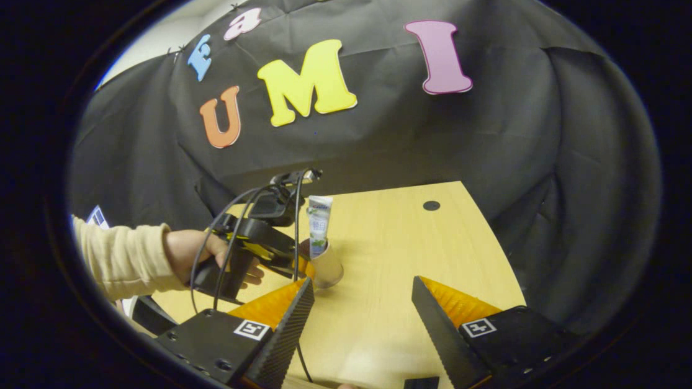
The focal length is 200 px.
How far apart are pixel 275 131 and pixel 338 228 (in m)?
0.50

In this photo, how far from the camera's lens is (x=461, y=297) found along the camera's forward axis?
0.09 meters

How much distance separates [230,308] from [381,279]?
1.304 ft

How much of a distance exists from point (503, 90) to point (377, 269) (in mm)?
676

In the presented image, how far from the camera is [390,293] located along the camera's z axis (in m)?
0.34

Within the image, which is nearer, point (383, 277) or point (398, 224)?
point (383, 277)

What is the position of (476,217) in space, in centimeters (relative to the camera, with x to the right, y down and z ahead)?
(34.3, 7.0, 44.2)

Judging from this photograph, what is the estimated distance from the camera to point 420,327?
0.25m

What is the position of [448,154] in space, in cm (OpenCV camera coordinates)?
(32.1, -14.4, 55.7)

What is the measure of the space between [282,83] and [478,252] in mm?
857

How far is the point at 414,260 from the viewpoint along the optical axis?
1.290ft

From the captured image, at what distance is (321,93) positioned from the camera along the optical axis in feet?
1.91

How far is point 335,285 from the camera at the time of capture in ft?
1.27

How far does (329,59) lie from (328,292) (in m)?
0.74

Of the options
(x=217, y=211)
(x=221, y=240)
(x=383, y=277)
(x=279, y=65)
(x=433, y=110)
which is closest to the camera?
(x=221, y=240)

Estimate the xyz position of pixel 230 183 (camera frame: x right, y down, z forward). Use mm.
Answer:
(-614, -62, 928)

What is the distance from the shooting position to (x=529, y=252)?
55.1cm

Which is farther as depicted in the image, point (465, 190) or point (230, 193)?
point (230, 193)

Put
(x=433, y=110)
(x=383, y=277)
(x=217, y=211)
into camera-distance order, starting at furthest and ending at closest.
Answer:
1. (x=217, y=211)
2. (x=433, y=110)
3. (x=383, y=277)

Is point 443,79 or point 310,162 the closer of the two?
point 443,79

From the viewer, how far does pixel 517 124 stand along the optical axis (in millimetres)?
414

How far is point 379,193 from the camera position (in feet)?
2.21

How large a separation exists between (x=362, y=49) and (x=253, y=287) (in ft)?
2.72
